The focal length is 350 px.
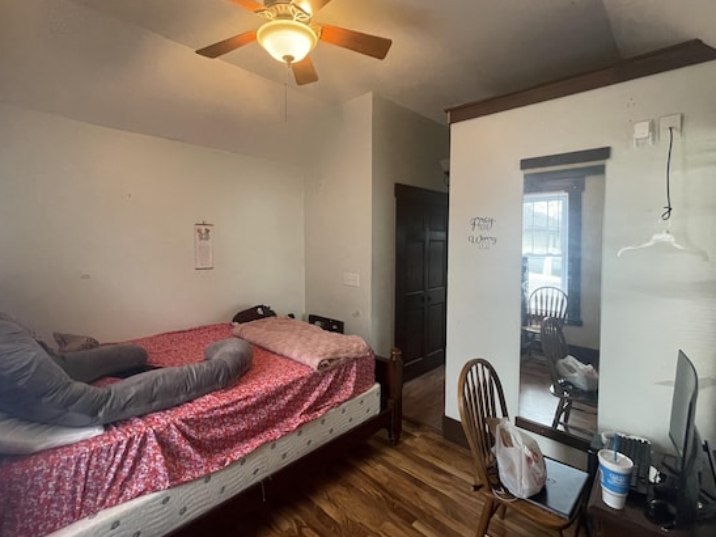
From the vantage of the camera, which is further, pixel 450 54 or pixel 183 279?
pixel 183 279

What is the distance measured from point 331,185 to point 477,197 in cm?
164

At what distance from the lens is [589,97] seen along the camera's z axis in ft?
6.42

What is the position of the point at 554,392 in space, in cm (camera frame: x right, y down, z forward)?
(123, 77, 222)

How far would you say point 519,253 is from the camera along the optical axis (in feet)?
7.48

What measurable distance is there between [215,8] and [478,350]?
2.72m

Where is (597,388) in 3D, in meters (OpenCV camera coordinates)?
(1.37, 0.68, 2.02)

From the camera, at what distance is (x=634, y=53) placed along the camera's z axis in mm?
2196

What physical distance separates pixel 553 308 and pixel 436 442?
1355 mm

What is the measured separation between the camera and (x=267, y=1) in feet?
5.44

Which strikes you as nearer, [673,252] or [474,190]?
[673,252]

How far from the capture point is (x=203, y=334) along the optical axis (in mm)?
2969

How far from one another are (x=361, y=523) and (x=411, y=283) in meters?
2.31

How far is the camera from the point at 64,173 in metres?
2.41

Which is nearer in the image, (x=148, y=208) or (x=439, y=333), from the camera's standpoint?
(x=148, y=208)

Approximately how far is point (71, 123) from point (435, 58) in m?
2.60

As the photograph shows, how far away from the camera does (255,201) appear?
349 centimetres

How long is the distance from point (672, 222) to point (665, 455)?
1.16 metres

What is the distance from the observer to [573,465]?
2158 millimetres

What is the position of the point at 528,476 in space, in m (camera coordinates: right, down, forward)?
(0.72, 0.87, 1.50)

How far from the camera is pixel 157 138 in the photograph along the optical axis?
2840 mm

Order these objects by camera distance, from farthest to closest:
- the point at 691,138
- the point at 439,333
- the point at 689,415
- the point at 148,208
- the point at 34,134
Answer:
the point at 439,333 → the point at 148,208 → the point at 34,134 → the point at 691,138 → the point at 689,415

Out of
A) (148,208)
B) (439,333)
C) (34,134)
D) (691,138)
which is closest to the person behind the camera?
(691,138)
